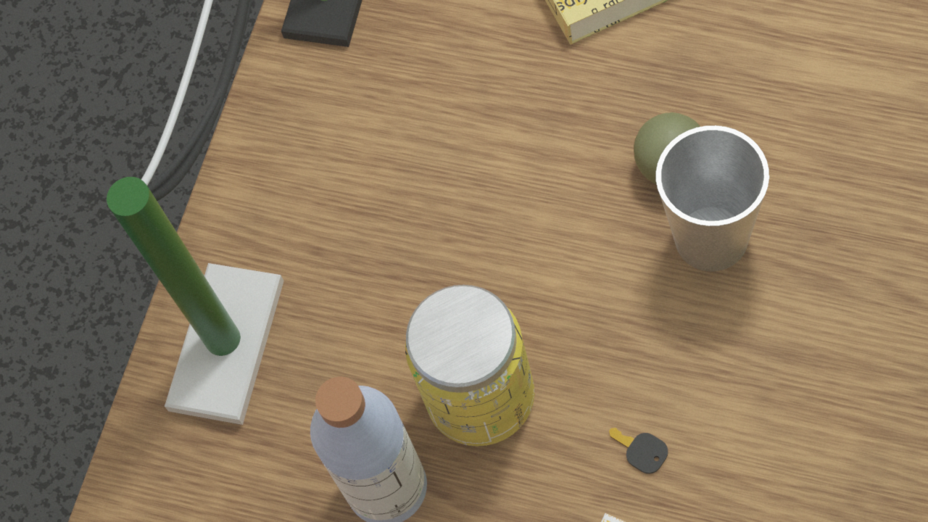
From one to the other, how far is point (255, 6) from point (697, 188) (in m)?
1.388

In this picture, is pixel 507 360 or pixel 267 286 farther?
pixel 267 286

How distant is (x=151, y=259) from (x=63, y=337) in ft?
4.193

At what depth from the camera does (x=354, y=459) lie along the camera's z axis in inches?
45.25

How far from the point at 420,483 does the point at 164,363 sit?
0.764ft

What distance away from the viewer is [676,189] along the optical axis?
129.9 centimetres

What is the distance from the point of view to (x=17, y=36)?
261.1 cm

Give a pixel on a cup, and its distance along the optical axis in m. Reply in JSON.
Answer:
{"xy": [712, 191], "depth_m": 1.325}

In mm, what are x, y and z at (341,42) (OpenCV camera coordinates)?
(-100, -179, 1439)

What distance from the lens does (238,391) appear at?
1.316 meters

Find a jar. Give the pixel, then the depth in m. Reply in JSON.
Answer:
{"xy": [470, 365], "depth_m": 1.185}

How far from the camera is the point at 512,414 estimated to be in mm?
1255

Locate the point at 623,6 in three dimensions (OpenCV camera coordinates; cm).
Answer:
(12.7, -20.3, 141.1)

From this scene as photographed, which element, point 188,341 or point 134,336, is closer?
point 188,341

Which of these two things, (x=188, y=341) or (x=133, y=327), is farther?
(x=133, y=327)

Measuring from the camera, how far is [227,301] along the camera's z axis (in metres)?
1.348

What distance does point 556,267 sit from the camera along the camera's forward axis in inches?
52.86

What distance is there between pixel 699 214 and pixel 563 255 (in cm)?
10.8

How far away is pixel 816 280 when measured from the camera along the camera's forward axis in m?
1.312
